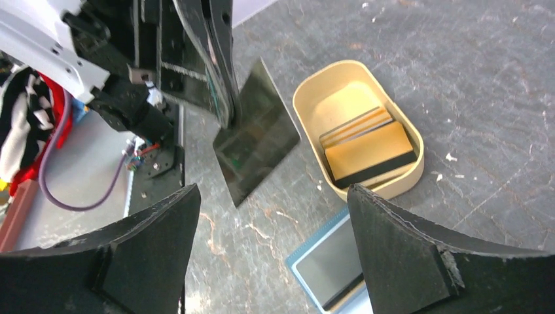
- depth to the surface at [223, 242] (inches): 14.6
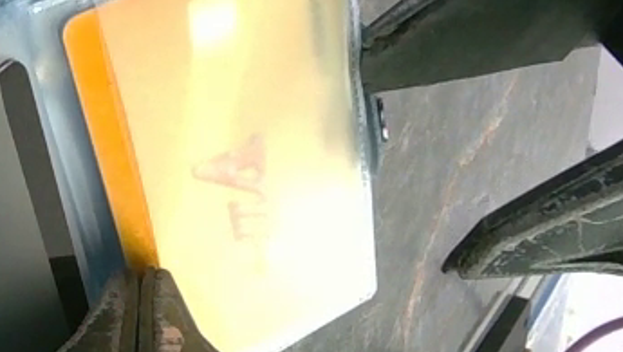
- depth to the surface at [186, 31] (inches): 5.1
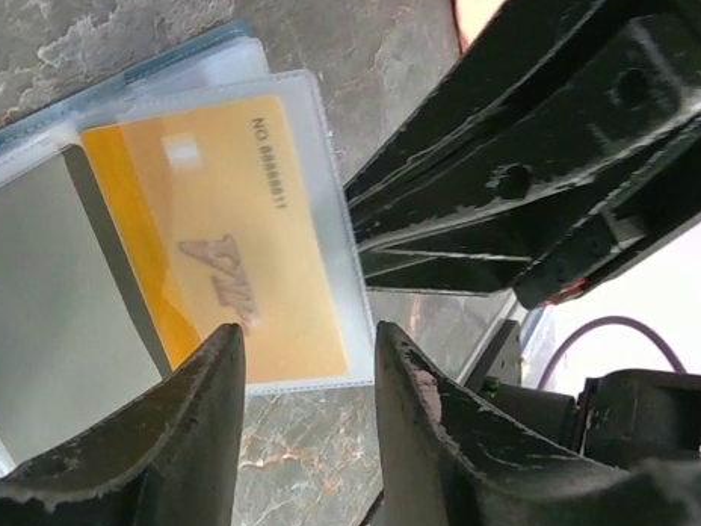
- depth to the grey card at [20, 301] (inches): 5.4
